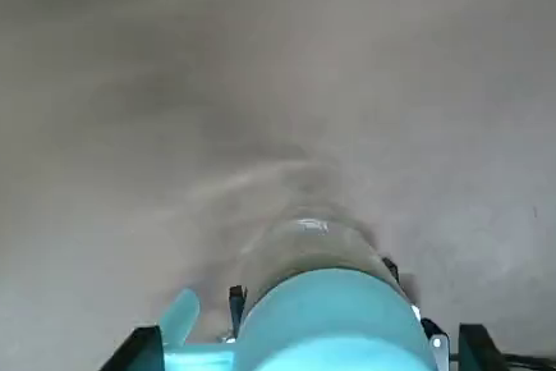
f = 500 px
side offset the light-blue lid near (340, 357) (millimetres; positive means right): 9
